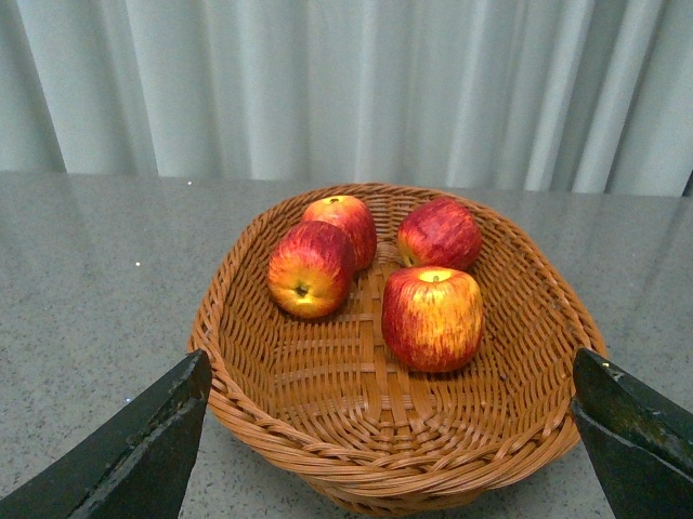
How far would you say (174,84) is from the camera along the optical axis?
2.034 feet

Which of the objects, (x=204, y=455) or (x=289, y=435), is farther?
(x=204, y=455)

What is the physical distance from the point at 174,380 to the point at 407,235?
29.1 centimetres

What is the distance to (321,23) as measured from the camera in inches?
23.34

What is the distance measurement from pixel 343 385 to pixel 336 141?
0.471 m

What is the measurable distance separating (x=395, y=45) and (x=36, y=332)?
531 mm

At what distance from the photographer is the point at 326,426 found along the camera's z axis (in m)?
0.253

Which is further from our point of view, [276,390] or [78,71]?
[78,71]

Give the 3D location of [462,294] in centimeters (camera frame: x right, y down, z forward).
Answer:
(7.2, 1.8, 26.8)

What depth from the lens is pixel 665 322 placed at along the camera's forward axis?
0.371 meters

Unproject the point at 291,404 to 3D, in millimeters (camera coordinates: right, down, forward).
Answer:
(-33, 85, 264)

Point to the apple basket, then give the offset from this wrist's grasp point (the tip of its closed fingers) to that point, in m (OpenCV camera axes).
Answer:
(261, 415), offset (-0.046, 0.044, 0.086)

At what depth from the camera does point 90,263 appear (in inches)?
17.35

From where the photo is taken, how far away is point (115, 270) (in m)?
0.428

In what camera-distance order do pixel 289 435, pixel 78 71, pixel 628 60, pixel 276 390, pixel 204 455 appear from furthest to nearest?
pixel 78 71, pixel 628 60, pixel 276 390, pixel 204 455, pixel 289 435

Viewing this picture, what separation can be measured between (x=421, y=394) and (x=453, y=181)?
457 millimetres

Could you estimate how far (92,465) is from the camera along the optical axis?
0.065 m

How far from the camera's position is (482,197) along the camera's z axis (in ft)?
2.063
